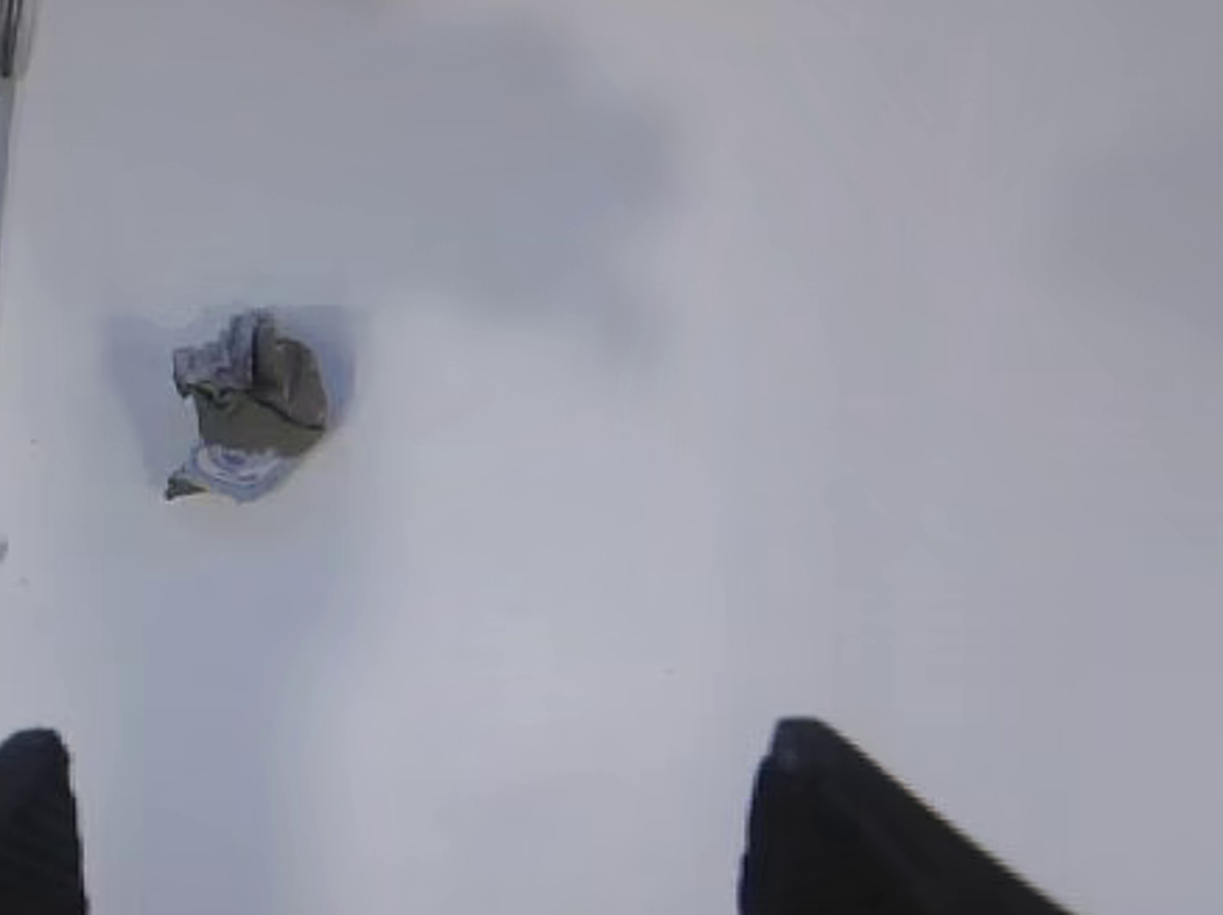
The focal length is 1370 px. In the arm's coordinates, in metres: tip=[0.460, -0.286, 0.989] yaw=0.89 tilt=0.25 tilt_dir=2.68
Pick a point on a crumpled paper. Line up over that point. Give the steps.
Crumpled paper: pixel (242, 404)
Going straight down, the gripper lands at: (433, 428)
Gap right in the image ~ -0.040 m
Gap up in the image ~ 0.009 m
Image right, in the arm's axes = (cos(yaw), sin(yaw)) = (cos(0.89), sin(0.89)) = (0.629, 0.777)
Image up, in the arm's axes = (-sin(yaw), cos(yaw)) = (-0.777, 0.629)
Move = gap right * image right + gap up * image up = -0.040 * (0.629, 0.777) + 0.009 * (-0.777, 0.629) = (-0.032, -0.025) m
Goal = tip + move = (0.460, -0.286) + (-0.032, -0.025) = (0.428, -0.311) m
Length of the move = sqrt((-0.032)**2 + (-0.025)**2) = 0.041 m
Lined up before moving (within 0.02 m)? 0.041 >= 0.02, so no
